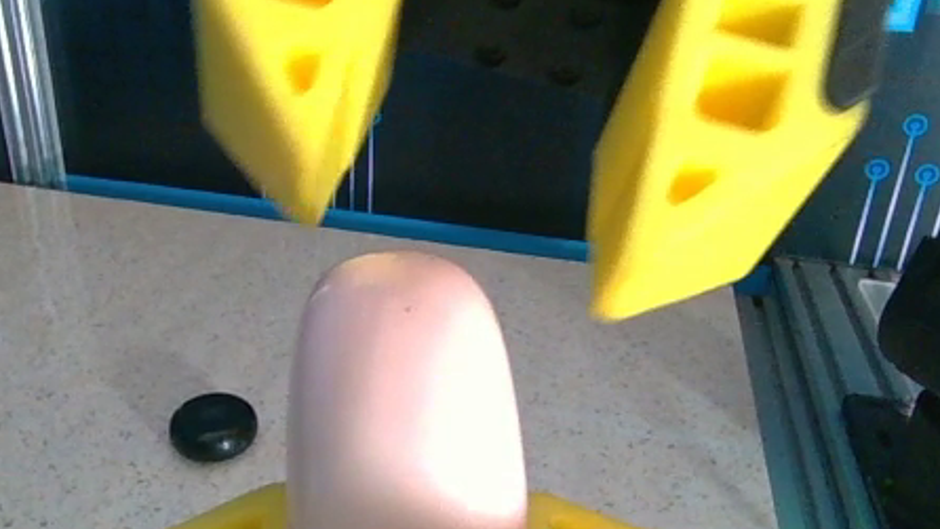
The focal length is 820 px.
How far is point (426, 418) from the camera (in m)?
0.06
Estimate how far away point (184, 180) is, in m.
0.84
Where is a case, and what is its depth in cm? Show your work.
Pixel: (405, 452)
Endpoints: (287, 497), (527, 497)
Span in pixels = 527 - 287 = 240 px
Actual span ≈ 1.9 cm
Distance from the camera = focal length · actual span / span in pixels = 820 · 1.9 / 240 = 6.5 cm
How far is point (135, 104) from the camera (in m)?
0.82
